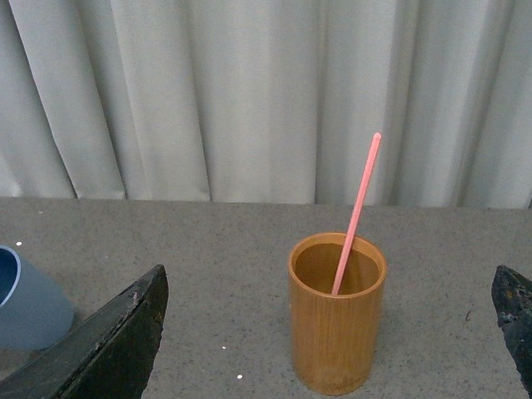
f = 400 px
**To centre the blue cup in the photo, should the blue cup be slid left or right, as seen from the camera?**
Right.

**For the blue cup to be kept by the crop, which half of the frame should be trimmed off, right or left?**
Right.

